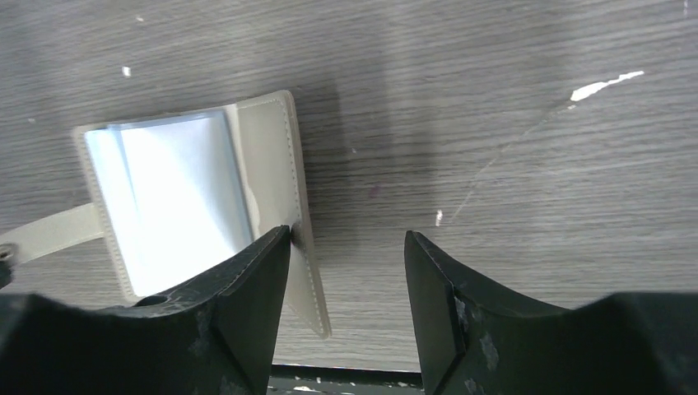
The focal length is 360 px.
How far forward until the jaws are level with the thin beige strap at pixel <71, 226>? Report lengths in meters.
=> Looks like 0.037 m.
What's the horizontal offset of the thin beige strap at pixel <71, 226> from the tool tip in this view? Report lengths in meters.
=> Around 0.162 m to the left.
